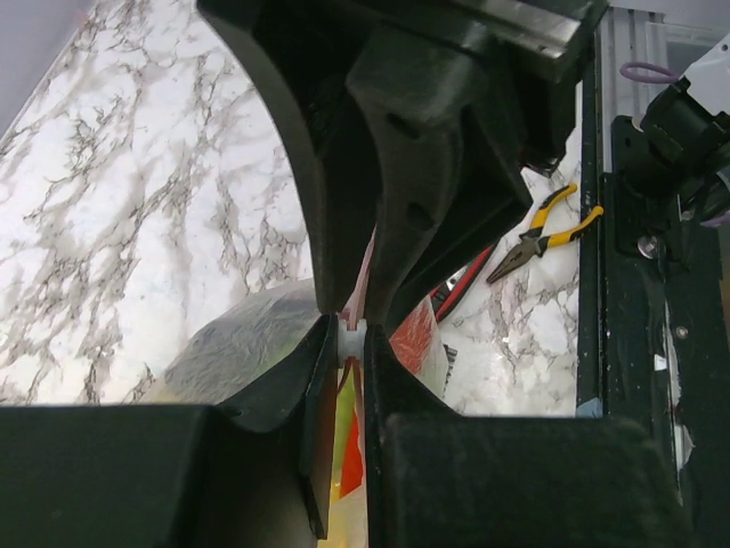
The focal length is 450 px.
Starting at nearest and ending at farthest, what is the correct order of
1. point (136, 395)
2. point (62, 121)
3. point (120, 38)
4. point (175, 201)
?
point (136, 395), point (175, 201), point (62, 121), point (120, 38)

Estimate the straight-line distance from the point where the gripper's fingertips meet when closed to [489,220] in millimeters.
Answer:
61

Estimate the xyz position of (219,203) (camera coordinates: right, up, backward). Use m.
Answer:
(-0.171, 0.087, -0.515)

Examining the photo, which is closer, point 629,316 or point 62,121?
point 629,316

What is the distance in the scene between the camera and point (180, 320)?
458 mm

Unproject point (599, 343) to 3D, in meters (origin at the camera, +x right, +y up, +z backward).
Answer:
(0.239, -0.066, -0.459)

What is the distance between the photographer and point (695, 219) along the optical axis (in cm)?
51.0

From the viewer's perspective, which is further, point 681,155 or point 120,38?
point 120,38

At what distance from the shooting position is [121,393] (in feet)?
1.402

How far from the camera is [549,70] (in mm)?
76

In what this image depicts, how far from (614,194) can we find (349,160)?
0.493 m

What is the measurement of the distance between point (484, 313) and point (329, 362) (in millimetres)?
369

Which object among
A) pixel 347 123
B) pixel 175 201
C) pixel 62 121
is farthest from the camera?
pixel 62 121

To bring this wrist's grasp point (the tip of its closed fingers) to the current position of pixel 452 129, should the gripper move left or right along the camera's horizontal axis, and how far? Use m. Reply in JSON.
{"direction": "right", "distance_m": 0.021}

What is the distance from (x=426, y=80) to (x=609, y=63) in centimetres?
68.3

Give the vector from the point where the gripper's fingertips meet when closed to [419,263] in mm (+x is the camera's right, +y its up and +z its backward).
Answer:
(24, 24, -3)

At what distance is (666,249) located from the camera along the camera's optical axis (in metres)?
0.489

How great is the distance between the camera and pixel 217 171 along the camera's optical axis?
53.2 centimetres

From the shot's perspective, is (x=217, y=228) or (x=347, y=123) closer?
(x=347, y=123)

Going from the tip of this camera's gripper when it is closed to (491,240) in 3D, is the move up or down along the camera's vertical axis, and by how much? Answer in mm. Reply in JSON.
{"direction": "up", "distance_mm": 33}

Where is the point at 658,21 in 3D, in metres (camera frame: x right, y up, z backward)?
(0.424, 0.376, -0.644)

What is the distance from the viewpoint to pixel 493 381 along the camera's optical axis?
436 millimetres

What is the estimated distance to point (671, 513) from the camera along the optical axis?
2.9cm

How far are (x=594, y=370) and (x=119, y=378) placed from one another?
473 mm

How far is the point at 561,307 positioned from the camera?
46.9cm

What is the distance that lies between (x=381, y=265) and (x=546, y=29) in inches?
3.02

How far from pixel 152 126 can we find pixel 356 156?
0.527m
